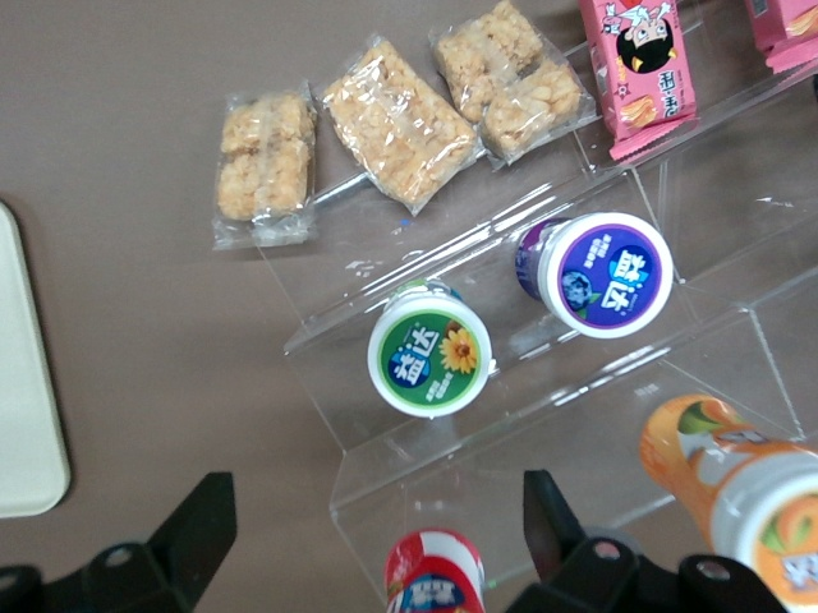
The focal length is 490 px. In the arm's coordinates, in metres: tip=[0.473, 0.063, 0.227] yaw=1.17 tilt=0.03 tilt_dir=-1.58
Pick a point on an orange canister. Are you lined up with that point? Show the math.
Orange canister: pixel (753, 493)
Spot straight below the gripper: (398, 406)
Error right in the picture ≈ 0.123 m
Error up in the picture ≈ -0.014 m
Picture right, in the arm's axes = (cos(yaw), sin(yaw)) = (cos(1.17), sin(1.17)) = (0.390, 0.921)
Picture up, in the arm's axes = (-sin(yaw), cos(yaw)) = (-0.921, 0.390)
Move = error right × picture right + error up × picture up = 0.123 × (0.390, 0.921) + (-0.014) × (-0.921, 0.390) = (0.061, 0.108) m
New position = tip + move = (0.473, 0.063) + (0.061, 0.108) = (0.534, 0.171) m
Length of the move = √(0.061² + 0.108²) = 0.124 m
Lined up (within 0.02 m)? 0.124 ≥ 0.02, so no
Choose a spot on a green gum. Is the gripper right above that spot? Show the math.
Green gum: pixel (430, 356)
Spot straight below the gripper: (398, 406)
Error right in the picture ≈ 0.014 m
Error up in the picture ≈ 0.022 m
Picture right, in the arm's axes = (cos(yaw), sin(yaw)) = (cos(1.17), sin(1.17)) = (0.390, 0.921)
Picture up, in the arm's axes = (-sin(yaw), cos(yaw)) = (-0.921, 0.390)
Move = error right × picture right + error up × picture up = 0.014 × (0.390, 0.921) + 0.022 × (-0.921, 0.390) = (-0.015, 0.021) m
New position = tip + move = (0.473, 0.063) + (-0.015, 0.021) = (0.458, 0.084) m
Length of the move = √((-0.015)² + 0.021²) = 0.026 m
Lined up (within 0.02 m)? 0.026 ≥ 0.02, so no
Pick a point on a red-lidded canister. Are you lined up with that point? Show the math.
Red-lidded canister: pixel (435, 575)
Spot straight below the gripper: (398, 406)
Error right in the picture ≈ 0.015 m
Error up in the picture ≈ -0.075 m
Picture right, in the arm's axes = (cos(yaw), sin(yaw)) = (cos(1.17), sin(1.17)) = (0.390, 0.921)
Picture up, in the arm's axes = (-sin(yaw), cos(yaw)) = (-0.921, 0.390)
Move = error right × picture right + error up × picture up = 0.015 × (0.390, 0.921) + (-0.075) × (-0.921, 0.390) = (0.075, -0.015) m
New position = tip + move = (0.473, 0.063) + (0.075, -0.015) = (0.548, 0.048) m
Length of the move = √(0.075² + (-0.015)²) = 0.076 m
Lined up (within 0.02 m)? 0.076 ≥ 0.02, so no
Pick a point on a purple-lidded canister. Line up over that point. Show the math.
Purple-lidded canister: pixel (603, 272)
Spot straight below the gripper: (398, 406)
Error right in the picture ≈ 0.089 m
Error up in the picture ≈ 0.058 m
Picture right, in the arm's axes = (cos(yaw), sin(yaw)) = (cos(1.17), sin(1.17)) = (0.390, 0.921)
Picture up, in the arm's axes = (-sin(yaw), cos(yaw)) = (-0.921, 0.390)
Move = error right × picture right + error up × picture up = 0.089 × (0.390, 0.921) + 0.058 × (-0.921, 0.390) = (-0.019, 0.105) m
New position = tip + move = (0.473, 0.063) + (-0.019, 0.105) = (0.454, 0.168) m
Length of the move = √((-0.019)² + 0.105²) = 0.107 m
Lined up to begin with (within 0.02 m)? 0.107 ≥ 0.02, so no
